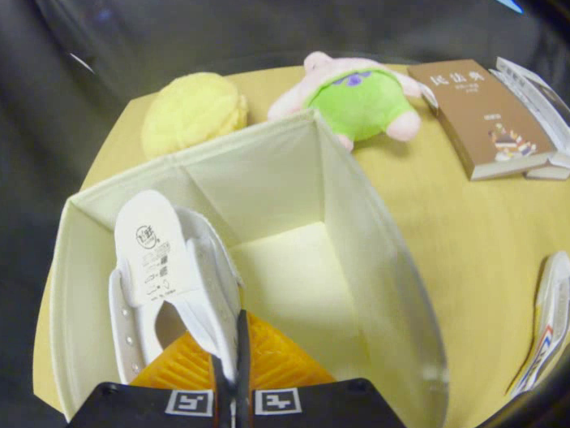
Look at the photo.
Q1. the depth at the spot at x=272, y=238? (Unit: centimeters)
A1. Around 28.2 centimeters.

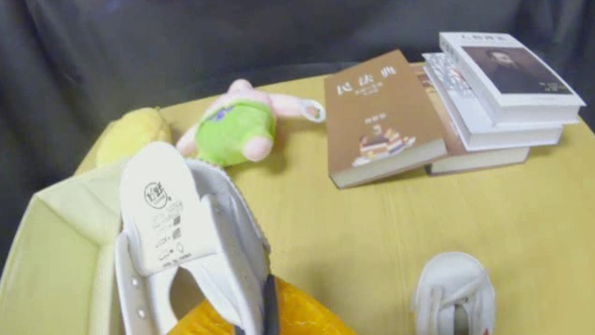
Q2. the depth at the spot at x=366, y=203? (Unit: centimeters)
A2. Around 40.3 centimeters.

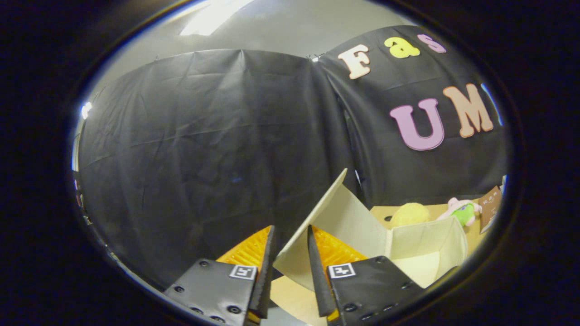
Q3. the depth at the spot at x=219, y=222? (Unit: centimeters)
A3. Around 54.6 centimeters.

